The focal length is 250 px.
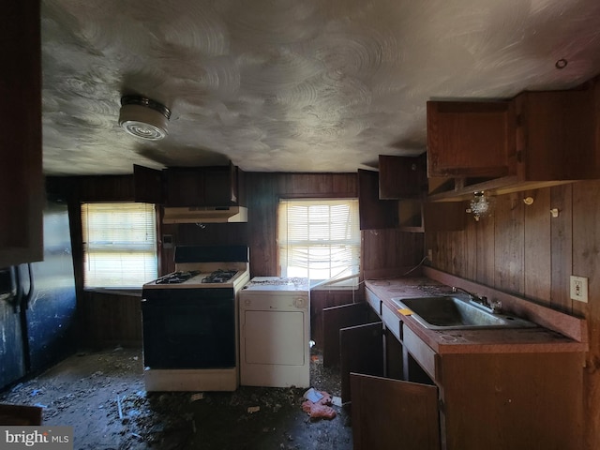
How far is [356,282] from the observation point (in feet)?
9.53

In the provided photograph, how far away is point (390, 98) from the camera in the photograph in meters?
1.22

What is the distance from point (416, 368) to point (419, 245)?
5.10 ft

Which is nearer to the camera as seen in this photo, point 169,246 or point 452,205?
point 452,205

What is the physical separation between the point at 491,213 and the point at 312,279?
5.96 feet

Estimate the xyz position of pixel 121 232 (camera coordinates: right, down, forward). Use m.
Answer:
(-2.15, 0.10, 3.05)

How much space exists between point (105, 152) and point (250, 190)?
135 centimetres

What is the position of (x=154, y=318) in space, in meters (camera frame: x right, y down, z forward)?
(-1.24, 0.79, 2.14)

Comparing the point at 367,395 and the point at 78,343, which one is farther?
the point at 78,343

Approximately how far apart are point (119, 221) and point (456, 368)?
3.53 m

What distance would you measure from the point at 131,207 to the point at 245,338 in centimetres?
211

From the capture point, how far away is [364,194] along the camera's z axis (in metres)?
2.41

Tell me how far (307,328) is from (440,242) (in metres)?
1.54

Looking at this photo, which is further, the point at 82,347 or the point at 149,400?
the point at 82,347

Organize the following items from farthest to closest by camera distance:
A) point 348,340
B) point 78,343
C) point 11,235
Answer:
point 78,343, point 348,340, point 11,235

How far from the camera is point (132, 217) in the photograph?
9.98ft

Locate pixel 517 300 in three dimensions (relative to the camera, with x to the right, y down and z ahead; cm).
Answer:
(129, 45, 150)

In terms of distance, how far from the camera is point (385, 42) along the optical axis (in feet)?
2.74

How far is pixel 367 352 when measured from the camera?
2.04 meters

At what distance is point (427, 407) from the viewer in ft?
4.04

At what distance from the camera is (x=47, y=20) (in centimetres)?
73

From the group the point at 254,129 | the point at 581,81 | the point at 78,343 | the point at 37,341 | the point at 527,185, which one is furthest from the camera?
the point at 78,343

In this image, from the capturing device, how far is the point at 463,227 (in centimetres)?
207
